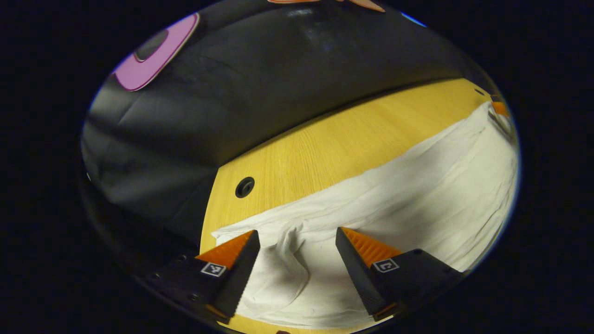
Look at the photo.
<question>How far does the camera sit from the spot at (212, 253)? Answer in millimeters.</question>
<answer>Depth: 86 millimeters.</answer>
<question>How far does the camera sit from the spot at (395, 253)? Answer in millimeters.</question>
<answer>Depth: 79 millimeters.</answer>
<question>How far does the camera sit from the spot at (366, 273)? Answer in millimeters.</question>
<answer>Depth: 64 millimeters.</answer>
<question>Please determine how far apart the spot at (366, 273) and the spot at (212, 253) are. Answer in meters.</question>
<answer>Best guess: 0.113 meters.</answer>
